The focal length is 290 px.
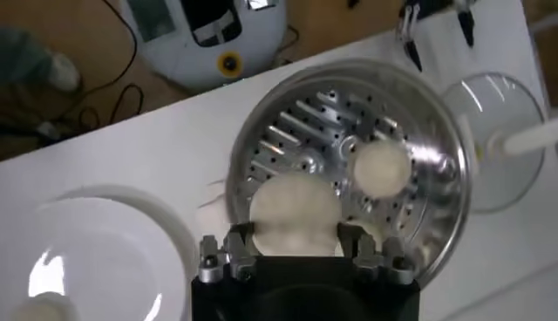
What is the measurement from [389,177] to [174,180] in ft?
1.16

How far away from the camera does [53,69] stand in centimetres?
106.7

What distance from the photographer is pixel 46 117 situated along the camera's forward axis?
45.29 inches

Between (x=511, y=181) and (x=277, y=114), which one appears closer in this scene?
(x=277, y=114)

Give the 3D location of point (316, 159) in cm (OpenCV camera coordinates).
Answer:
(4.6, -0.6, 39.2)

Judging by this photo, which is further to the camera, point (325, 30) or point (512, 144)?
point (325, 30)

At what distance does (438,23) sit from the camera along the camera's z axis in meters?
0.58

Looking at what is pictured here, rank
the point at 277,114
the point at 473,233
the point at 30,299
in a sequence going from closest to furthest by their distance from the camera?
1. the point at 277,114
2. the point at 30,299
3. the point at 473,233

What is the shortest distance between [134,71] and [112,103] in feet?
0.53

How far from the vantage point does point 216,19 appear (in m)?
0.95

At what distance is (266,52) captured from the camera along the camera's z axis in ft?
3.38

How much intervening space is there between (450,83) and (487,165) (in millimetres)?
195

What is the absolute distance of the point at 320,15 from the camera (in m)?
1.28

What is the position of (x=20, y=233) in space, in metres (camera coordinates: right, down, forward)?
(-0.418, 0.111, 0.458)

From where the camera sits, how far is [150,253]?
1.629 ft

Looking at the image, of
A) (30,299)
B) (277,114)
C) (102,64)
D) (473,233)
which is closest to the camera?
(277,114)

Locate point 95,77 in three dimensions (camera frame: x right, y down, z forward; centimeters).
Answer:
(-75.5, -35.0, 115.9)

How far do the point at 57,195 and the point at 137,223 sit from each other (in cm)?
13.9

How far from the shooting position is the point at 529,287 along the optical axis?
62.4 centimetres

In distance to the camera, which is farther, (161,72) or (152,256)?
(161,72)

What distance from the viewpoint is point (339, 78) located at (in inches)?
15.11

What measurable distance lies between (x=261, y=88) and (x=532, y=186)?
2.077 ft

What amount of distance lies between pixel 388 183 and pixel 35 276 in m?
0.58
